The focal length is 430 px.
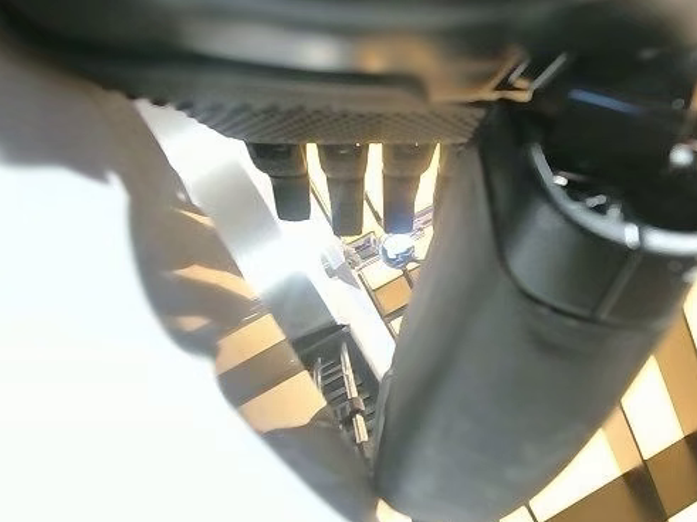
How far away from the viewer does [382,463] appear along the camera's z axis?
0.082m

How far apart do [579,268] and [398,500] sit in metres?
0.061

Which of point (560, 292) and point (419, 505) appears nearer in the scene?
point (560, 292)

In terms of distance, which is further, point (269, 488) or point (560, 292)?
point (269, 488)

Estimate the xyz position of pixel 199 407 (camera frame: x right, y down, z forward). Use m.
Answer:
(-0.022, 0.022, 0.067)

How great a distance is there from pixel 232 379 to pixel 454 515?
49 mm

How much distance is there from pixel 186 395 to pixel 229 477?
14 millimetres

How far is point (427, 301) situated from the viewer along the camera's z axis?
0.205 feet

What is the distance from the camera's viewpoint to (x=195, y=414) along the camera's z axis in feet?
0.214

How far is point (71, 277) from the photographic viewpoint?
0.057 metres

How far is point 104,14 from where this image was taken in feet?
0.178

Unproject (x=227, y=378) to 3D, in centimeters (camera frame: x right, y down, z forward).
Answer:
(-2.0, 1.9, 7.4)

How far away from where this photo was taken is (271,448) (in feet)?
0.246

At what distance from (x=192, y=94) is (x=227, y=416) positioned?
5.0 cm

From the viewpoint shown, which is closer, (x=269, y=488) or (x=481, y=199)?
(x=481, y=199)

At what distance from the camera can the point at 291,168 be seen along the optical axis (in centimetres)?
12.8

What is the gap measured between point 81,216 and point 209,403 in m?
0.032

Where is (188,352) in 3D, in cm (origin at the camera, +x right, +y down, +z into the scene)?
(-2.4, 1.4, 6.8)

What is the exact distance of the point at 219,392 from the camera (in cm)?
7.1

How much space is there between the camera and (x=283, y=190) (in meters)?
0.138

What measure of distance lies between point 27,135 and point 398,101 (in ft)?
0.162
